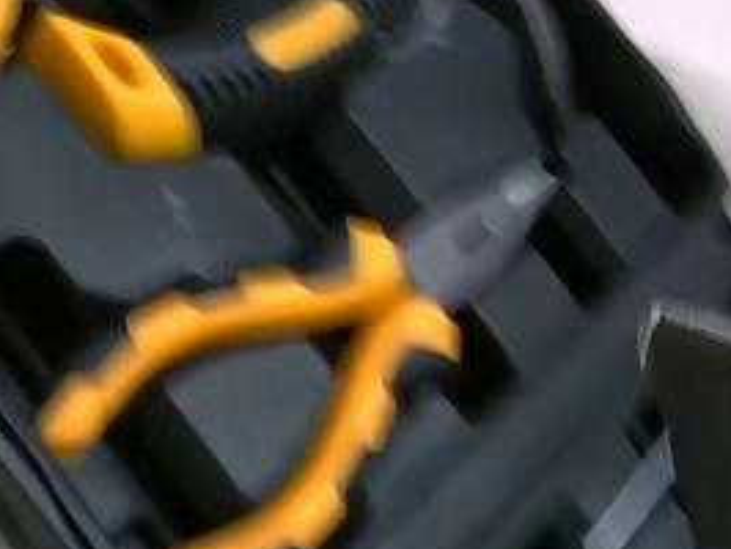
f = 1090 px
Prompt: The point at <520, 377> is further than the point at <53, 468> by how much?
Response: 67mm.

Prompt: From the camera, how far is the point at <56, 498>?
Response: 161mm.

Prompt: What is the distance between the camera and the point at <583, 45>?
Response: 292mm.

Prompt: Distance of the point at <383, 80> from the lens?
Response: 246mm.

Prompt: The point at <424, 9> — depth?
Response: 263mm.

Prompt: distance from camera to the point at <325, 201>?
Response: 235mm.

